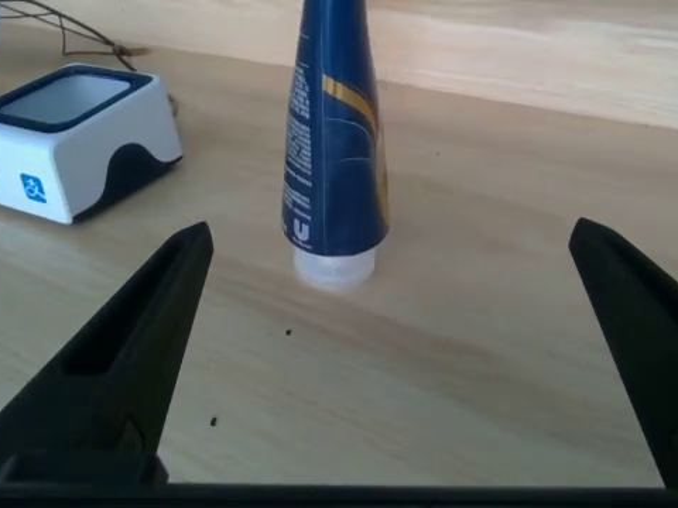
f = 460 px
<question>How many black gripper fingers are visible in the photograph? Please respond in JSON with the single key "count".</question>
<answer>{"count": 2}</answer>
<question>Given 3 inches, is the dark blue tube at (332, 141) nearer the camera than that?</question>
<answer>No</answer>
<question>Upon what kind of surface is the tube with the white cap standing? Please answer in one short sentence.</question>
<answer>The tube is standing on a light wooden surface.</answer>
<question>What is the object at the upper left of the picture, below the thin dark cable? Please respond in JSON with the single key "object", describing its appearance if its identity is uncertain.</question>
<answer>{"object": "white and black box-shaped device with a blue sticker"}</answer>
